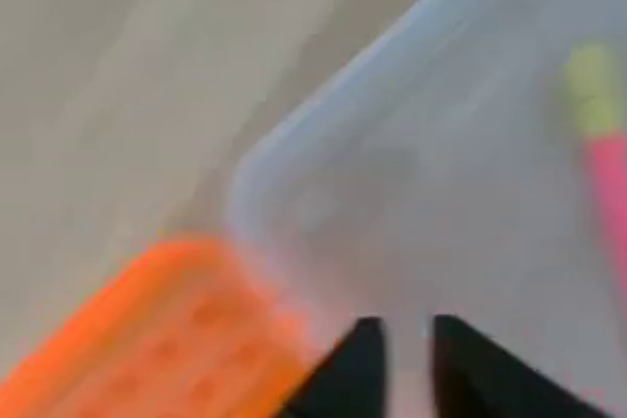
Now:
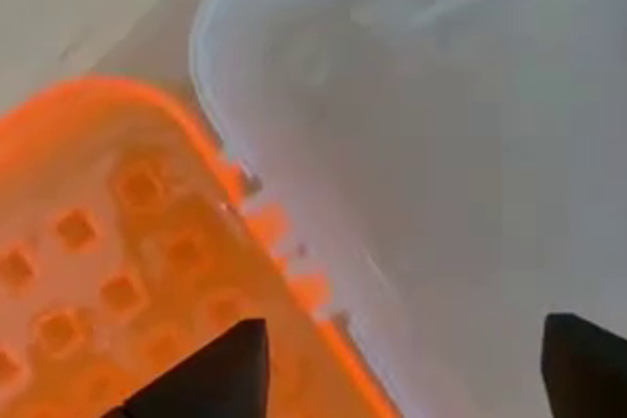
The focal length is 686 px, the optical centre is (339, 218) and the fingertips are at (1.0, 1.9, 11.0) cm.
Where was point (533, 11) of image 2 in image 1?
[466, 141]
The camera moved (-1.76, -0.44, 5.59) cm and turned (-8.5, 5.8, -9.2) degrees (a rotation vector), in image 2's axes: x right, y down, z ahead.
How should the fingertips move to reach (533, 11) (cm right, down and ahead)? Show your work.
Same point in image 1: (466, 141)
Lens distortion: small
Without the rotation = (466, 141) rotated by (8.5, -5.8, 9.2) degrees = (417, 54)
Parallax in x = 417 - 533 = -116 px
Pixels from centre = 417 - 339 = 78 px
Depth = (focal length × move right - pixels from centre × move ahead) / parallax = (686 × (-1.76) - 78 × 5.59) / (-116) = (-1207.36 - 436.02) / (-116) = -1643.38 / (-116) = 14.2 cm
Right of the camera = (x - centre x) × depth / focal length = (533 - 339) × 14.2 / 686 = 4.0 cm
Down from the camera = (y - centre y) × depth / focal length = (11 - 218) × 14.2 / 686 = -4.3 cm
Offset = (right, down, depth) - fingertips = (4.0, -4.3, 14.2) - (1.0, 1.9, 11.0) = (3.0, -6.2, 3.2) cm
Between the fingers? no
